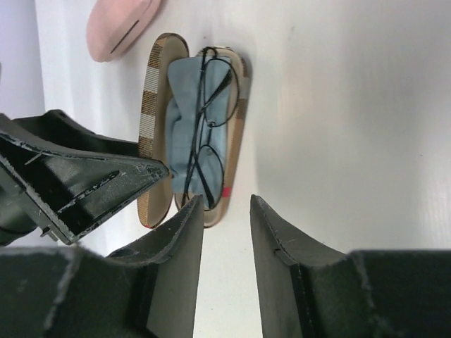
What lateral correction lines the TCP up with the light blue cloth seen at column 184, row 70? left by 3.3cm
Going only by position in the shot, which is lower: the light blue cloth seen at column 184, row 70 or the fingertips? the fingertips
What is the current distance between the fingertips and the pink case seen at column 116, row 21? 27.2cm
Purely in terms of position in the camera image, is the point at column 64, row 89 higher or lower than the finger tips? higher
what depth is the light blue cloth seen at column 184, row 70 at 21.1cm
